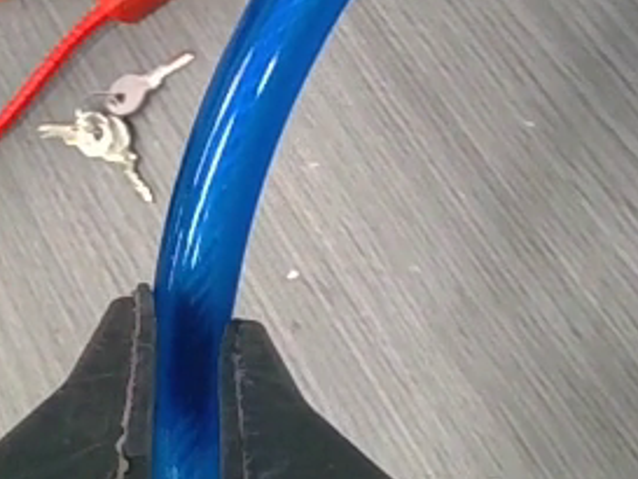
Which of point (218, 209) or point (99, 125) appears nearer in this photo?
point (218, 209)

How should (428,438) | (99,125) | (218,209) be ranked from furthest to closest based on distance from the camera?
(99,125)
(428,438)
(218,209)

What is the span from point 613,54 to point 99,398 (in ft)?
0.672

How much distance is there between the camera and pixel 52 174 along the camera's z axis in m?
0.333

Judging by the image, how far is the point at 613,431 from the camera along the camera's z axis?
261mm

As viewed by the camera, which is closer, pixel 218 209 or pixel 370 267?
pixel 218 209

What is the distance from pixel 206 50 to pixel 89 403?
0.228m

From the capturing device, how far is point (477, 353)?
275 mm

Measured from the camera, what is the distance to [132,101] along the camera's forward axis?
32.3 cm

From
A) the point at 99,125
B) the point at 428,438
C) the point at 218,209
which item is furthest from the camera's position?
the point at 99,125

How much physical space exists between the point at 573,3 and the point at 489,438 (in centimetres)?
11.7

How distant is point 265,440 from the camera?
0.093 meters

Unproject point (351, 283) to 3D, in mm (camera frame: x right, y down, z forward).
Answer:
(8, 12, 290)

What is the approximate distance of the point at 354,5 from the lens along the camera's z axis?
0.982ft

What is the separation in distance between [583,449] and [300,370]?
79mm

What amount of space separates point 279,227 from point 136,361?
186 mm

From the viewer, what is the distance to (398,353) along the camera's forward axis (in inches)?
11.15

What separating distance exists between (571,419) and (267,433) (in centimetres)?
18.5

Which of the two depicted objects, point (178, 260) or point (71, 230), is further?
point (71, 230)

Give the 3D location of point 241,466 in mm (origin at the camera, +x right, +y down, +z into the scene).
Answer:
(-7, 20, 88)

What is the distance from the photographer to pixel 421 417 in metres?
0.279

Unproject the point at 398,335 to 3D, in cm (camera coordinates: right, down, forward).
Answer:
(2.1, 2.6, 28.4)

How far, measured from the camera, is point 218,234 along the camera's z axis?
0.131 metres
